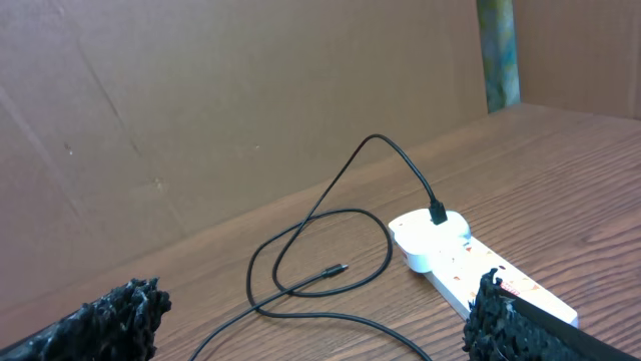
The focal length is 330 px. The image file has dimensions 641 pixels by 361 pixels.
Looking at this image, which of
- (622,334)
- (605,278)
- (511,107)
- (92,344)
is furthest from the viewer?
(511,107)

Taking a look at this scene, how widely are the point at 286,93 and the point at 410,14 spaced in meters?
0.266

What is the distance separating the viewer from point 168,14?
0.512 meters

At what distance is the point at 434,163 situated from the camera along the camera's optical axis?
56.5 cm

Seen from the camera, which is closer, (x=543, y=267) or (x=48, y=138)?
(x=543, y=267)

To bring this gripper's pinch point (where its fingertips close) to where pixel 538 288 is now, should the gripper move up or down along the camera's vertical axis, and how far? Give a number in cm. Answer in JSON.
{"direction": "down", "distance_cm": 5.4}

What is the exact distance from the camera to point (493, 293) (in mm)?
84

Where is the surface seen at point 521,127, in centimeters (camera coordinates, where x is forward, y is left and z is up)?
(57.6, -36.4, 9.1)

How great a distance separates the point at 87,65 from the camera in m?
0.513

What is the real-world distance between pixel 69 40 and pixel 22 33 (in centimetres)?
6.1

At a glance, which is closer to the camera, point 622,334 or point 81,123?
point 622,334

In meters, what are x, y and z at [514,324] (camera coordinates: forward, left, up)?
(0.075, -0.046, -0.034)

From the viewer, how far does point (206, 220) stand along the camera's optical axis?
0.631 metres

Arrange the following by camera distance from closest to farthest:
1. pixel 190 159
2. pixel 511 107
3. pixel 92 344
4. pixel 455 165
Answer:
pixel 92 344 < pixel 455 165 < pixel 190 159 < pixel 511 107

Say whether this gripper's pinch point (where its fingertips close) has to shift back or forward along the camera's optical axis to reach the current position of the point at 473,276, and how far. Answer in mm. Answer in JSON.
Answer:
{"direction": "forward", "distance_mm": 199}

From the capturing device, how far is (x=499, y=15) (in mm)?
630

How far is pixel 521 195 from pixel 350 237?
0.227 m

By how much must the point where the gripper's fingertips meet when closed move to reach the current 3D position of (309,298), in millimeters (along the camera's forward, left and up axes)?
(277, 9, -102)

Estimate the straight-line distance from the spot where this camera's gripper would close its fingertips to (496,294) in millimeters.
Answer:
48

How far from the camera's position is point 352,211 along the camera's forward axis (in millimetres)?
512

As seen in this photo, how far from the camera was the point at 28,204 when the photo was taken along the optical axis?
0.558 m

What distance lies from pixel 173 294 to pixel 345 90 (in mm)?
443

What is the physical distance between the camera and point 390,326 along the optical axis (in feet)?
0.996

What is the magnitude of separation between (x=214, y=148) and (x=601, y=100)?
651 millimetres

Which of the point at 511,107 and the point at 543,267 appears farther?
the point at 511,107

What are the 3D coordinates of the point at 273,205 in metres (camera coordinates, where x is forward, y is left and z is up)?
(0.627, 0.084, -0.050)

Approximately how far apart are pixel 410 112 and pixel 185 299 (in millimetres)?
513
